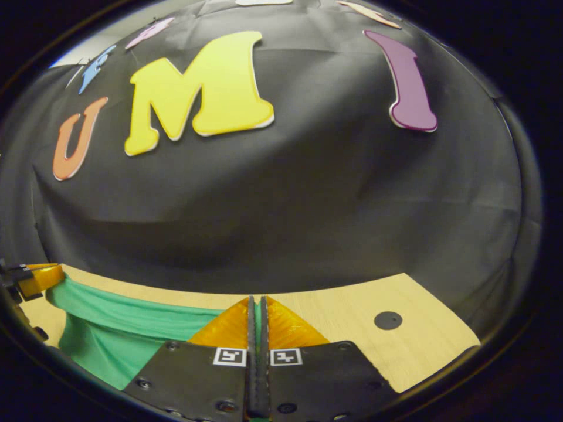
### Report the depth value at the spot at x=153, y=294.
31.1 cm

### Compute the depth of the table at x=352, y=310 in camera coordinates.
28.5 cm

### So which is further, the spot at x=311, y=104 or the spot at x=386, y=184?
the spot at x=386, y=184

